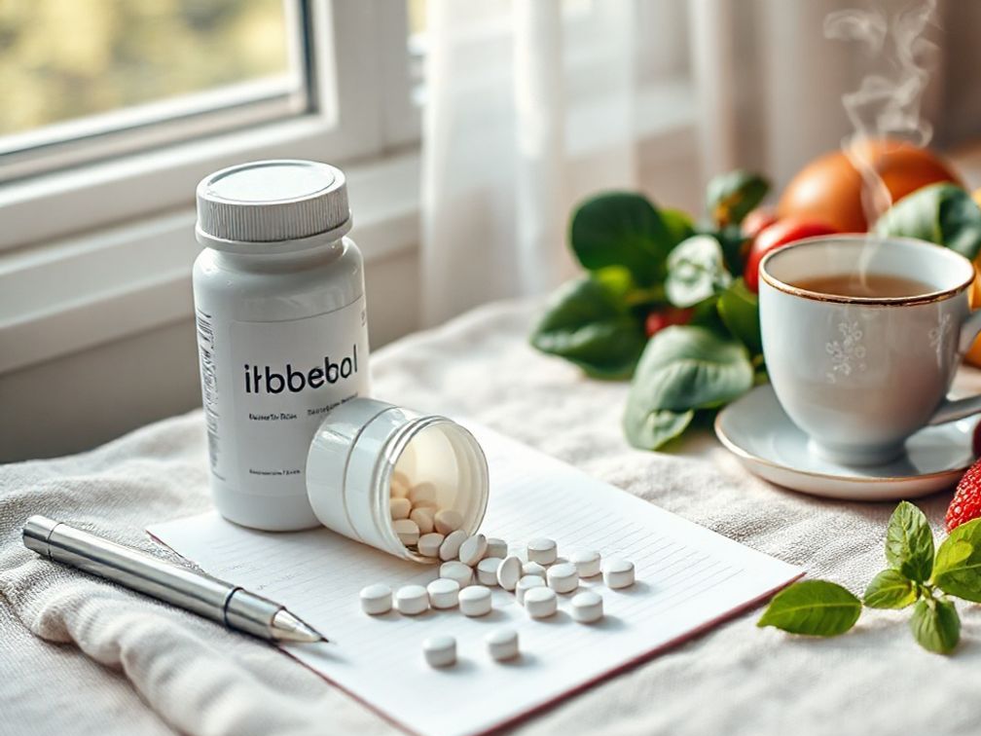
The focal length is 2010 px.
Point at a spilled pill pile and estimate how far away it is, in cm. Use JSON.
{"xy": [486, 572], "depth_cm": 66.1}
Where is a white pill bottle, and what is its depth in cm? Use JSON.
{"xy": [274, 332], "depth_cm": 65.8}
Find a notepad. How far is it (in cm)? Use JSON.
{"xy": [547, 649], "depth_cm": 62.4}
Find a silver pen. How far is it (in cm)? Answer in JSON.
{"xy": [165, 581], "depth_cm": 64.9}
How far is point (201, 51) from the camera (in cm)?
93.1
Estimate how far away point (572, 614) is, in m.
0.641
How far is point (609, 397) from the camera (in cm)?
82.1
